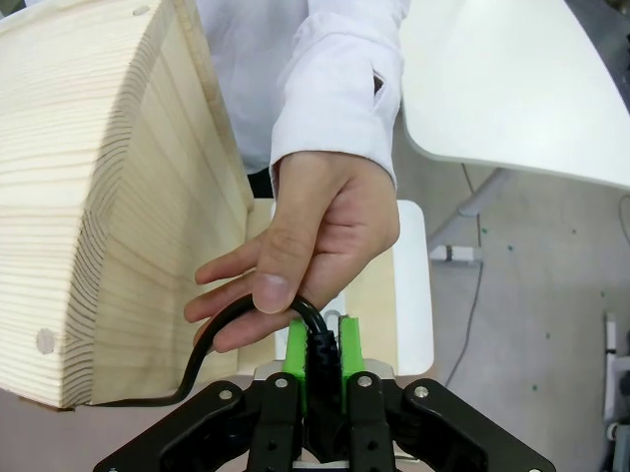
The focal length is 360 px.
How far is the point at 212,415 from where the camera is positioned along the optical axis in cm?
8.8

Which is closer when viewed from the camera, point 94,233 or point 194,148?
point 94,233

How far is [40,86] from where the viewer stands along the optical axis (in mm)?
117

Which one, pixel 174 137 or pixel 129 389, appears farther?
pixel 174 137

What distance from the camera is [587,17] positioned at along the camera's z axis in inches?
85.40

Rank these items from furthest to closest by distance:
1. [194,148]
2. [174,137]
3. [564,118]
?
[564,118]
[194,148]
[174,137]

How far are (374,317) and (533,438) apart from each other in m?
1.342

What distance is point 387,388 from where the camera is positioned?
10.2cm

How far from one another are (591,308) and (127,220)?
72.11 inches

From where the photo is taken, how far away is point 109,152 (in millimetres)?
111

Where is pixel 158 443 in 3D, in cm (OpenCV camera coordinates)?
(-4.0, 5.3, 7.5)

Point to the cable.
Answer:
(208, 339)

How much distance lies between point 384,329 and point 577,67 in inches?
30.65

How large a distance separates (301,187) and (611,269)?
1934 millimetres

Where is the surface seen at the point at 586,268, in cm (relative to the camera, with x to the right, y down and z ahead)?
(129.2, 15.0, 137.0)

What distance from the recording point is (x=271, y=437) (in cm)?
8.0

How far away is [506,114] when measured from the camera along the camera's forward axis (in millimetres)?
551

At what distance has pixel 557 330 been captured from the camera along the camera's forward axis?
50.11 inches
